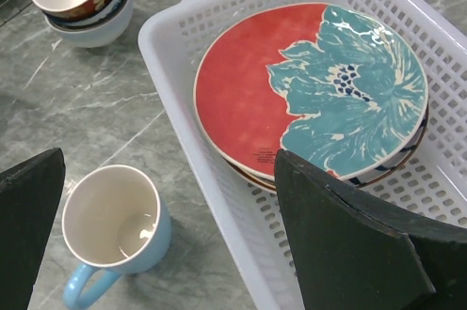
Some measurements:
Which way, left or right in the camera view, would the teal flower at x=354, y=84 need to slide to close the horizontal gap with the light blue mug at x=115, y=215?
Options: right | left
left
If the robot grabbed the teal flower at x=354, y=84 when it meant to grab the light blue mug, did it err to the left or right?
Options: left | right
right
